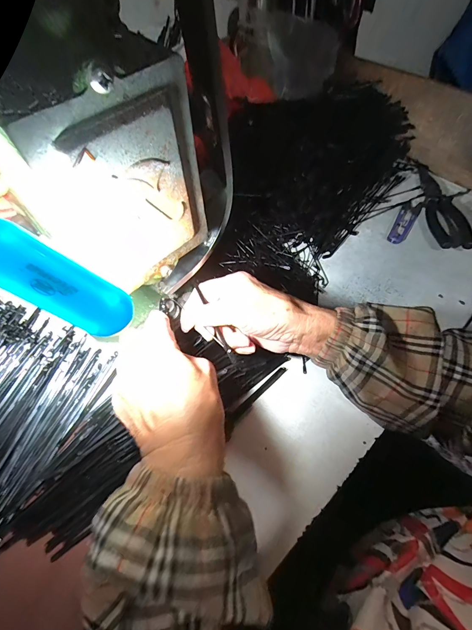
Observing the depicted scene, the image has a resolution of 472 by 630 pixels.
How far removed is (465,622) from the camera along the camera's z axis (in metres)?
0.214

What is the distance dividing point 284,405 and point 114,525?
19.0 centimetres

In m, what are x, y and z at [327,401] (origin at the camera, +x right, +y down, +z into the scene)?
(0.095, 0.090, 0.322)

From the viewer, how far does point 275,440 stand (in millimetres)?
303

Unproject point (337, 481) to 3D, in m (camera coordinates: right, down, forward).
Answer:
(0.092, 0.151, 0.282)

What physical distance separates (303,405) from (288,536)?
11.3cm

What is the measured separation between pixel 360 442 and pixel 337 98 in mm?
523

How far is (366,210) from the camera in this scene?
45.8 centimetres

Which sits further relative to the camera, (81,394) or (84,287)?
(81,394)

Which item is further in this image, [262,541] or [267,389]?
[267,389]

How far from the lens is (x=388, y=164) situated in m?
0.483

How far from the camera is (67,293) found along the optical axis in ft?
0.455

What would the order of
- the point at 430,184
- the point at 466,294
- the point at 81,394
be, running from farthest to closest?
the point at 430,184 → the point at 466,294 → the point at 81,394

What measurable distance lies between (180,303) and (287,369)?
0.460 ft

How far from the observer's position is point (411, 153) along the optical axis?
518mm

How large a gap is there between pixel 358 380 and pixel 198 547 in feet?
0.590

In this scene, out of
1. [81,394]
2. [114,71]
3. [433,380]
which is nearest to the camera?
[114,71]

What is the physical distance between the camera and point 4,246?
0.125m

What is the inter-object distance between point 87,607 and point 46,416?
7.05 inches

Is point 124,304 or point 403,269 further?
point 403,269

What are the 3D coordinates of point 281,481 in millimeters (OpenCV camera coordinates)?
(42, 153, 285)

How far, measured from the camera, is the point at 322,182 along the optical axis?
0.445 meters

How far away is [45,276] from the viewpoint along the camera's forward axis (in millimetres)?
133
